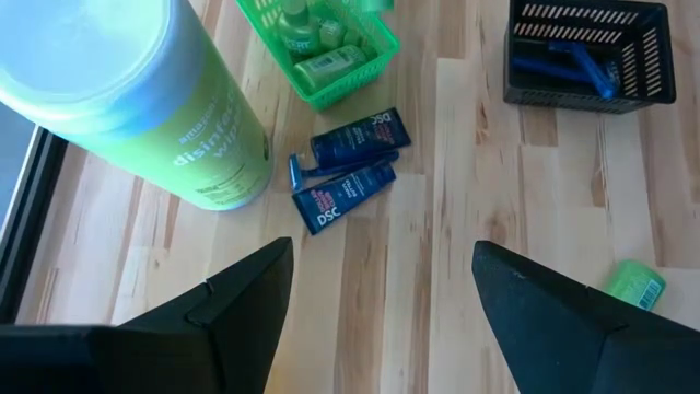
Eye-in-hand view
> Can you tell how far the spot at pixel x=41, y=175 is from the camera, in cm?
37.4 centimetres
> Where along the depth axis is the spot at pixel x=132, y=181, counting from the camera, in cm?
38.3 centimetres
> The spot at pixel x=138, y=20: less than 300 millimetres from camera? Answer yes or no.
Yes
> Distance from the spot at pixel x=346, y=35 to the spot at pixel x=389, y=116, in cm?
10.4 centimetres
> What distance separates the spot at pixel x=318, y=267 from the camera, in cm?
35.6 centimetres
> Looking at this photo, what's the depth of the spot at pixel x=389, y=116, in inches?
15.2 inches
